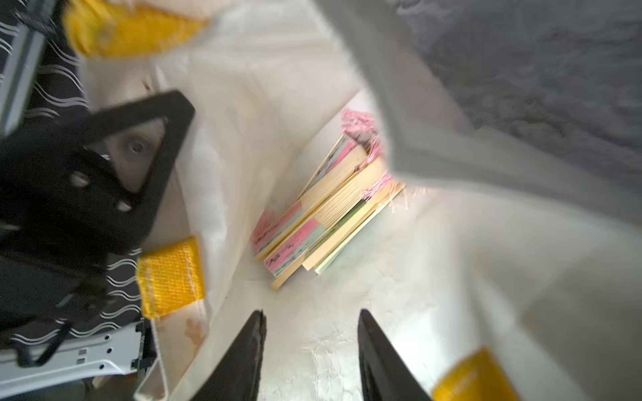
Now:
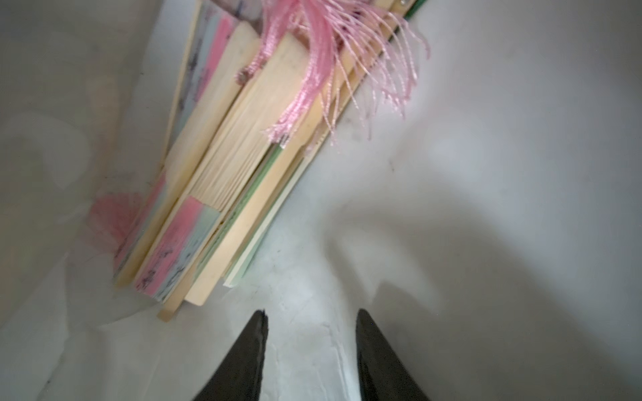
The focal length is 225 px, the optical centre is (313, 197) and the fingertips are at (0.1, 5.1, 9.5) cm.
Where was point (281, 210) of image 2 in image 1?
[356, 235]
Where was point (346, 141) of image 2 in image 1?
[397, 207]
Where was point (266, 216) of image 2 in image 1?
[345, 236]
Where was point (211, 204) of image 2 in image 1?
[323, 224]
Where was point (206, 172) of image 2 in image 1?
[326, 206]
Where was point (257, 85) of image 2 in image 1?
[362, 173]
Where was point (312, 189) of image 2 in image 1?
[375, 227]
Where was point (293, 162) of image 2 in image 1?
[370, 210]
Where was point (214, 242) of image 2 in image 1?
[316, 247]
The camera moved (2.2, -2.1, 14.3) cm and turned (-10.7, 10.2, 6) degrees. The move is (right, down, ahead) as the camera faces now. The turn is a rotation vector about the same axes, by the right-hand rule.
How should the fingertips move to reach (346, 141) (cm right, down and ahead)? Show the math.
Match in image 1: (397, 207)
Lens distortion: small, but non-square pixels can throw off triangulation
Depth by eye ≈ 12.4 cm
Right of the camera ≈ 1.9 cm
Down from the camera ≈ -2.9 cm
From the fingertips = (right, down, depth) − fingertips = (1.9, -2.9, 12.4) − (0.1, 5.1, 9.5) = (1.8, -8.0, 2.9) cm
Between the fingers? no
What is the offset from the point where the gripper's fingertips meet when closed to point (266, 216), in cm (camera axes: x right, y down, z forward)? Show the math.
Match in image 1: (345, 236)
Lens distortion: small
With the camera's turn undone = (345, 236) rotated by (10.7, -10.2, -6) degrees = (306, 192)
Shift in x = 306 − 266 = 40 px
Pixels from centre = 306 − 313 = -7 px
Depth = (focal length × move right − pixels from centre × move ahead) / shift = (225 × 2.2 − (-7) × 14.3) / 40 = (495 − (-100.1)) / 40 = 595.1 / 40 = 14.9 cm
Right of the camera = (x − centre x) × depth / focal length = (266 − 313) × 14.9 / 225 = -3.1 cm
Down from the camera = (y − centre y) × depth / focal length = (216 − 197) × 14.9 / 225 = 1.3 cm
From the fingertips = (right, down, depth) − fingertips = (-3.1, 1.3, 14.9) − (0.1, 5.1, 9.5) = (-3.2, -3.8, 5.4) cm
Between the fingers? no
